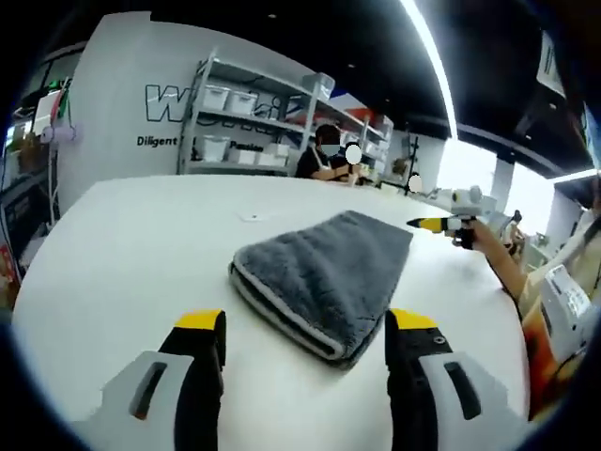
Is distance camera to the surface at (323, 256) smaller than 12 centimetres? Answer yes or no.
No.
Is distance camera to the surface at (372, 215) smaller than 40 centimetres? Answer yes or no.
No.
Is distance camera to the surface at (184, 141) smaller than 100 centimetres? Answer yes or no.
No.
Is distance camera to the surface at (181, 210) smaller than 60 centimetres? Answer yes or no.
Yes.
Is distance camera to the surface at (319, 156) smaller than 200 centimetres? Answer yes or no.
Yes.
Is distance camera to the surface at (386, 120) smaller than 1000 centimetres? Answer yes or no.
Yes.
Estimate depth: the surface at (317, 385). (Unit: cm) Round it.
Around 11 centimetres.
